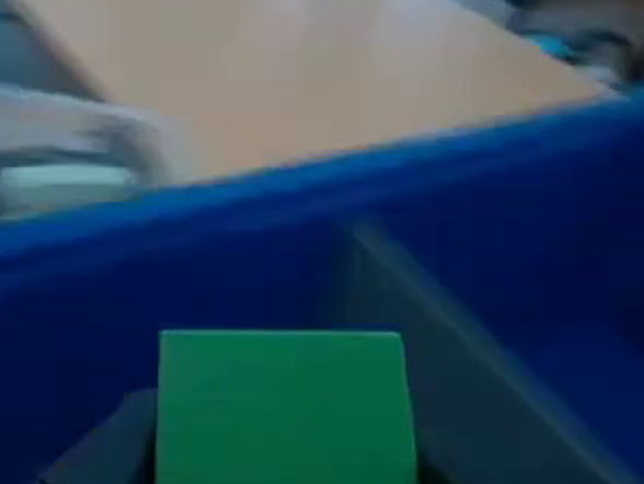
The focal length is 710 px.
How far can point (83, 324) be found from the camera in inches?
10.53

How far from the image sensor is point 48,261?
0.795ft

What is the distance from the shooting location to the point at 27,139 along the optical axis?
53.2 cm

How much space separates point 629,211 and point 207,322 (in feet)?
1.050

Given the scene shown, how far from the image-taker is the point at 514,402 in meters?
0.279

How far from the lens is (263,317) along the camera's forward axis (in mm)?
333

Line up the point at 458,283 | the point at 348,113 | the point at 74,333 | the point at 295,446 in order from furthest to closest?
1. the point at 348,113
2. the point at 458,283
3. the point at 74,333
4. the point at 295,446

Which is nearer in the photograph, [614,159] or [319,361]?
[319,361]

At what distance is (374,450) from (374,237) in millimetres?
251

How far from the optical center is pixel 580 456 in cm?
26.1

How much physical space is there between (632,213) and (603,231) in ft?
0.070

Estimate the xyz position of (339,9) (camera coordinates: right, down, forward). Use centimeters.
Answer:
(1.9, -35.4, 112.8)

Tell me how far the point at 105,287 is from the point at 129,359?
1.81 inches

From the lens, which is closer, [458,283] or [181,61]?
[458,283]

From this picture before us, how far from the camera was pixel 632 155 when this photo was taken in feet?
1.500

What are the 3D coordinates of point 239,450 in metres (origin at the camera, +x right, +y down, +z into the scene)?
(-0.009, 0.024, 0.078)

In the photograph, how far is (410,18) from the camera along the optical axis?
45.77 inches

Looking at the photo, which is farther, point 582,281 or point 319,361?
point 582,281

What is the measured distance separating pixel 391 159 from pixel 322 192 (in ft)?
0.145

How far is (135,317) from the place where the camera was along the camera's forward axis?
0.932ft

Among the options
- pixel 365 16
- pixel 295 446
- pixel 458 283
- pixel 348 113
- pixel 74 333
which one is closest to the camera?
pixel 295 446

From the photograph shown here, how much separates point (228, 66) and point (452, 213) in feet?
1.909

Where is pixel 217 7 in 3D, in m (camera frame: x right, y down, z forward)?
(-0.153, -0.334, 1.023)
